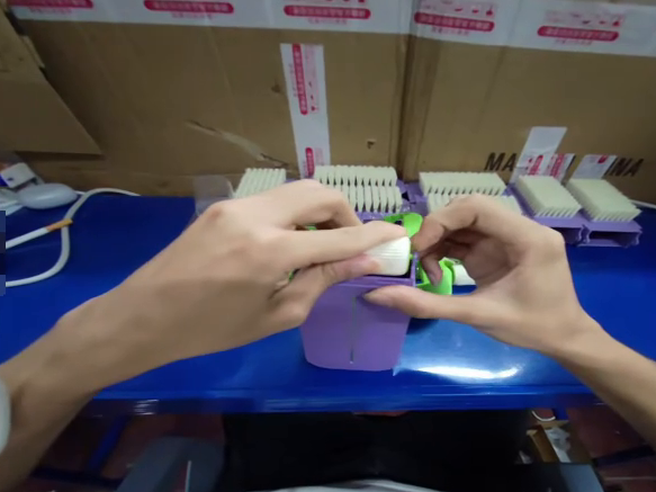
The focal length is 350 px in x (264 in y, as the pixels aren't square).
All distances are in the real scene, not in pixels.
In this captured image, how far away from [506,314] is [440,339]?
8.06 inches

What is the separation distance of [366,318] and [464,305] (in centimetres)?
6.6

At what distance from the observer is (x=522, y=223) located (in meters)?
0.168

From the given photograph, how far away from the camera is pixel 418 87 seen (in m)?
0.455

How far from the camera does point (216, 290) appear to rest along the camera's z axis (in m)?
0.139

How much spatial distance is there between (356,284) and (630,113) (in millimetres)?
478

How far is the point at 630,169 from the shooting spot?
0.496 m

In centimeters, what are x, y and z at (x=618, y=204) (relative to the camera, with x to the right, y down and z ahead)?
(35.7, -7.0, 41.7)

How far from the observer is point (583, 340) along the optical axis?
17.0 cm

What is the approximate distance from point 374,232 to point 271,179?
0.346 metres

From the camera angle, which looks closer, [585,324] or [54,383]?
[54,383]

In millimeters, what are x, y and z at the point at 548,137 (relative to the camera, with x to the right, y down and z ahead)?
(286, -182, 475)

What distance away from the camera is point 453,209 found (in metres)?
0.175

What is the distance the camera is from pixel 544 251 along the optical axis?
0.165 meters

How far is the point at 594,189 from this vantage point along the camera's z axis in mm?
462

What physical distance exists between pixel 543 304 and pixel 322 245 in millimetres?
122

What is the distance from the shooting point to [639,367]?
0.173 m

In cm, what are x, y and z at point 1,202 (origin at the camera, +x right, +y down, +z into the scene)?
(-42.2, -6.5, 55.0)

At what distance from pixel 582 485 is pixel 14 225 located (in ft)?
2.773
